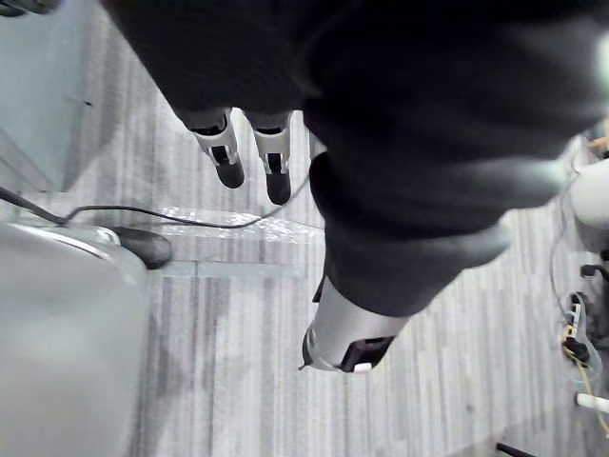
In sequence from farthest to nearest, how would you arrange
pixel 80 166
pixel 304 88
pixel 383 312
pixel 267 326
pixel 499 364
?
pixel 499 364
pixel 267 326
pixel 80 166
pixel 383 312
pixel 304 88

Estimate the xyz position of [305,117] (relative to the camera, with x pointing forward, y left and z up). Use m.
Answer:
(0.076, 0.001, 0.032)

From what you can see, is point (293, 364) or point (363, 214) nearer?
point (363, 214)

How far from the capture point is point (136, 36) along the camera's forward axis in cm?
7.3

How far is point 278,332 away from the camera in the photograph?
0.671 m

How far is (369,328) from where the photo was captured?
12.1 cm

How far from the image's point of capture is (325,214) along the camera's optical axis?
0.092m

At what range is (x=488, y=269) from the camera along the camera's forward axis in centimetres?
108.1

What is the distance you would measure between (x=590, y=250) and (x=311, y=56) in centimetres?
211.0

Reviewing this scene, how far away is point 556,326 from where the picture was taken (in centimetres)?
130.5

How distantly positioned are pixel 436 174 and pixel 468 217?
1.4 centimetres

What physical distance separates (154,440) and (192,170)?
0.521m

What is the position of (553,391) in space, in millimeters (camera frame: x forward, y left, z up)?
(1259, -1054, -657)

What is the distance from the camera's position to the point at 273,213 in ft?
2.230

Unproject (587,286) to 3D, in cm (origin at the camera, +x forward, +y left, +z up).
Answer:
(146.9, -140.4, -23.4)

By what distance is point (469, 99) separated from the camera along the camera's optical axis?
5.4 cm

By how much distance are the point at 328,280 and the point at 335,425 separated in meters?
0.762

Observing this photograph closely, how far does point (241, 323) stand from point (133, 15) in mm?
620

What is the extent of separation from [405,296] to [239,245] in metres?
0.569

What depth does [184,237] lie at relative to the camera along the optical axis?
1.915 feet

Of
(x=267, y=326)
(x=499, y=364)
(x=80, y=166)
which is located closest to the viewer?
(x=80, y=166)

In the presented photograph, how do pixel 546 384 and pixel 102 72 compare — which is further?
pixel 546 384

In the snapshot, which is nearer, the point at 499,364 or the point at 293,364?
the point at 293,364
